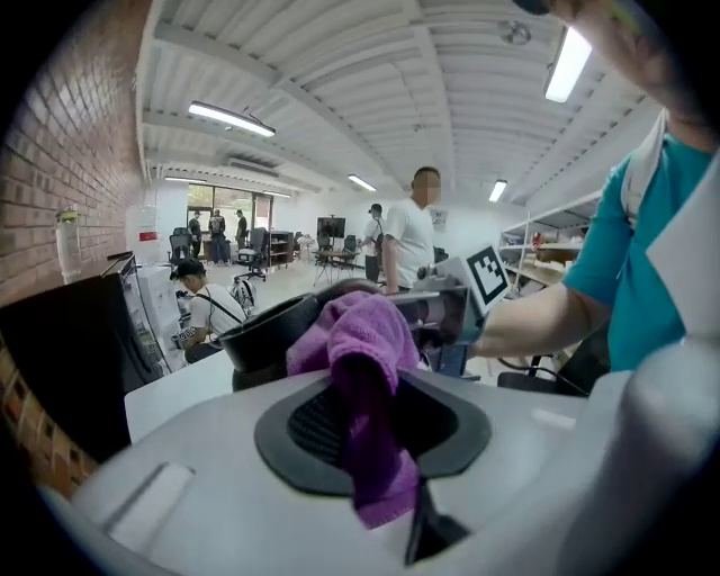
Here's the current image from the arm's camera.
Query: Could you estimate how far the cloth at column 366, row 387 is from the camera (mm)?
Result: 91 millimetres from the camera.
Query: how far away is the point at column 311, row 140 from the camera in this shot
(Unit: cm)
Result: Depth: 255.1 centimetres.
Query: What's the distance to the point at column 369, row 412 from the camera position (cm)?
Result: 8.8 centimetres or so.
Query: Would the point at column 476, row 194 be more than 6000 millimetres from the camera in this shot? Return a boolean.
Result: false
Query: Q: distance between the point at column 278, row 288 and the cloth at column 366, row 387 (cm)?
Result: roughly 348.6 centimetres
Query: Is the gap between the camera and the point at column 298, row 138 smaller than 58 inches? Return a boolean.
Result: false
